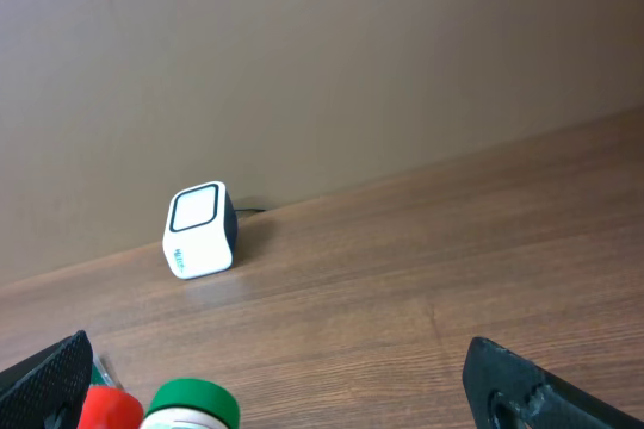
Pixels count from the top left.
The camera is separated from the scanner by 506 mm.
Relative to the jaws, the side-to-side position of the scanner is 106 mm to the left.
